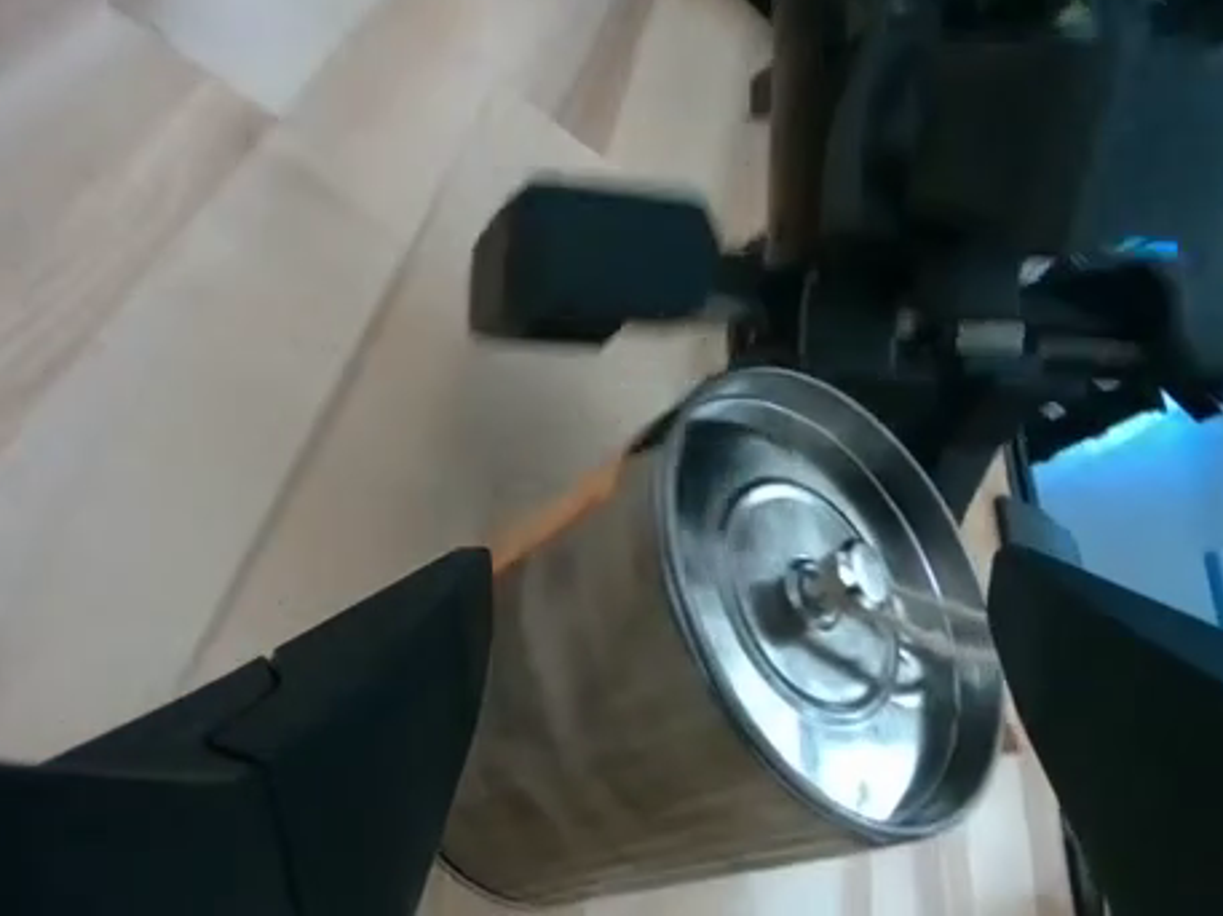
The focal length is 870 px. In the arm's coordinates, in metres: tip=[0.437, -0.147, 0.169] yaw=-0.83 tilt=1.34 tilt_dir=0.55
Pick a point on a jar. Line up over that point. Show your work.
Jar: at (825, 595)
Going straight down, the gripper lands at: (612, 703)
Error right in the image ≈ 0.023 m
Error up in the image ≈ 0.017 m
Image right, in the arm's axes = (cos(yaw), sin(yaw)) = (cos(-0.83), sin(-0.83)) = (0.675, -0.738)
Image up, in the arm's axes = (-sin(yaw), cos(yaw)) = (0.738, 0.675)
Move = error right * image right + error up * image up = 0.023 * (0.675, -0.738) + 0.017 * (0.738, 0.675) = (0.028, -0.005) m
New position = tip + move = (0.437, -0.147) + (0.028, -0.005) = (0.465, -0.152) m
Length of the move = sqrt(0.028^2 + (-0.005)^2) = 0.028 m
Lined up before the move (within 0.02 m)? 0.028 >= 0.02, so no
